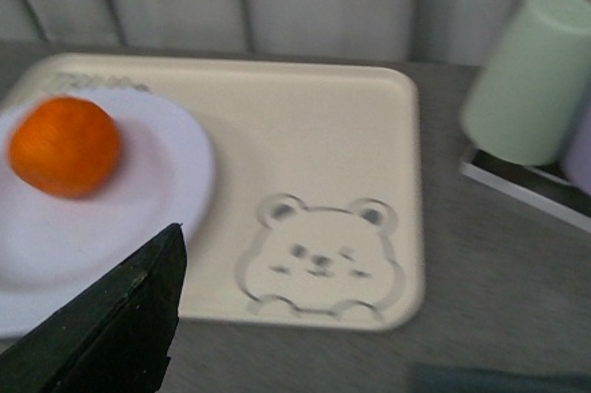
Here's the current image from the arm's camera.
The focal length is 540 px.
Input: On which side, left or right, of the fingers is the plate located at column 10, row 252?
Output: left
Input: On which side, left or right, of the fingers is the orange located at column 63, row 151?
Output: left
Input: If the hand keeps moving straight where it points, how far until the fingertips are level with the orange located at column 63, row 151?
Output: 25.6 centimeters
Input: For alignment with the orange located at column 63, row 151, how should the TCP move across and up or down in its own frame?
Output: left: 22.3 centimeters; down: 15.1 centimeters
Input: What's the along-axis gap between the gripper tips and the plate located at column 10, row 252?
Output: 22.6 centimeters
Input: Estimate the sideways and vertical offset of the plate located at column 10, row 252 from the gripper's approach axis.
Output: left: 27.1 centimeters; down: 22.5 centimeters
